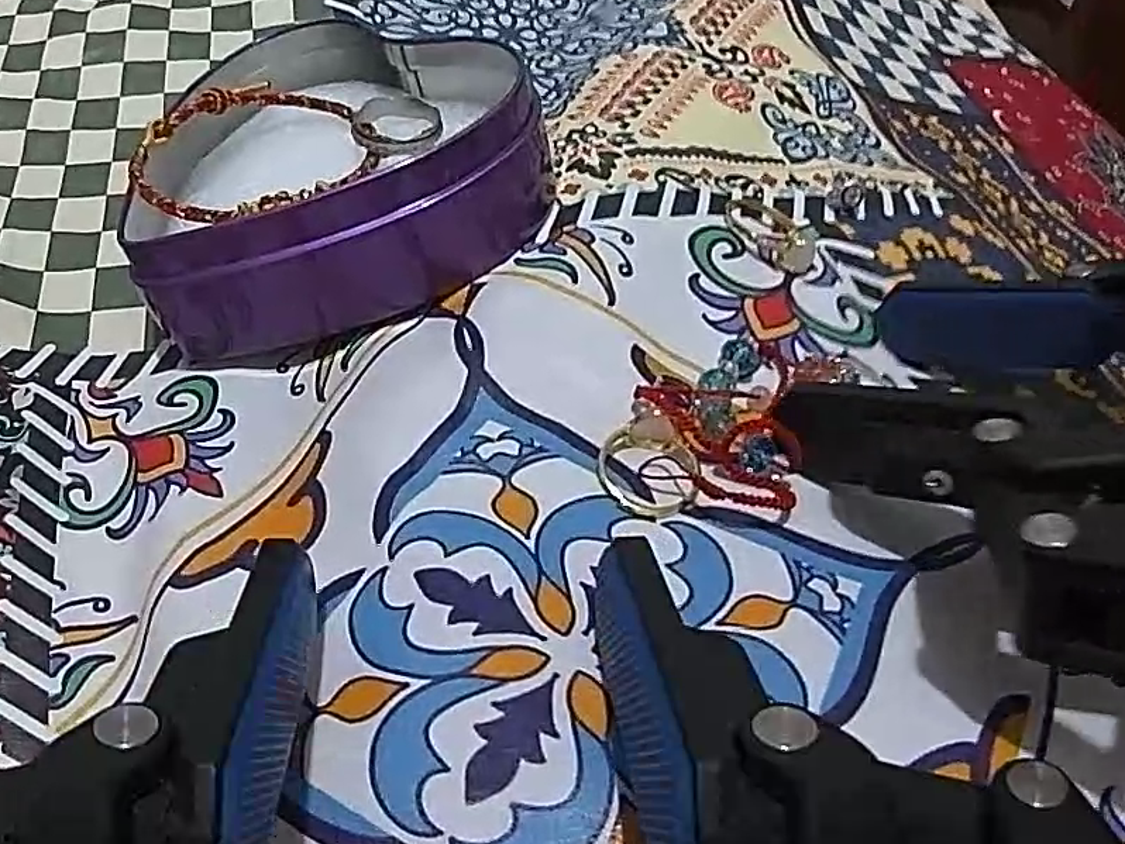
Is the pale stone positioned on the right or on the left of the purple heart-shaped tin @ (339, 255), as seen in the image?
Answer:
right
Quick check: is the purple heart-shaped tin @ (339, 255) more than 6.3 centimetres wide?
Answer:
Yes
